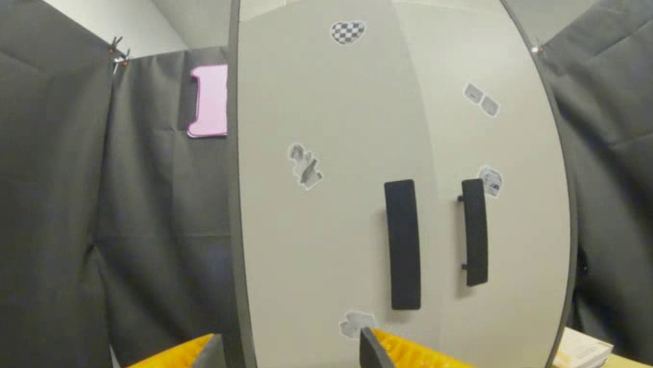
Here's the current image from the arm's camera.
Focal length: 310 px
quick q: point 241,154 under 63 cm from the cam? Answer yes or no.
yes

